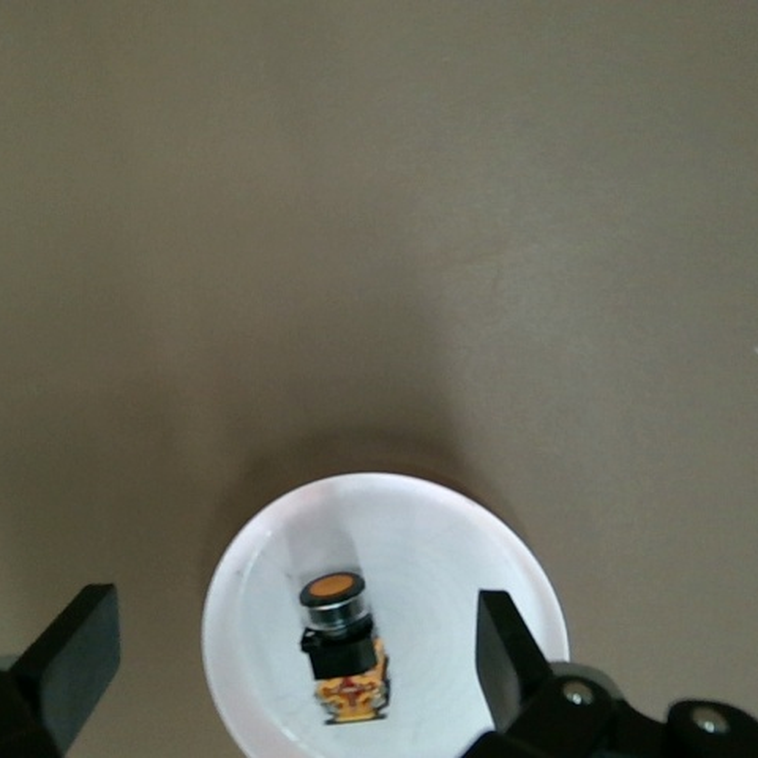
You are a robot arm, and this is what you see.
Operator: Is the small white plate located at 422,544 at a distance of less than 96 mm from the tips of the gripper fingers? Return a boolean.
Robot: false
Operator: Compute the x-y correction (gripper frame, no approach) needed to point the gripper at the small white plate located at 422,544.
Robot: right by 53 mm and down by 40 mm
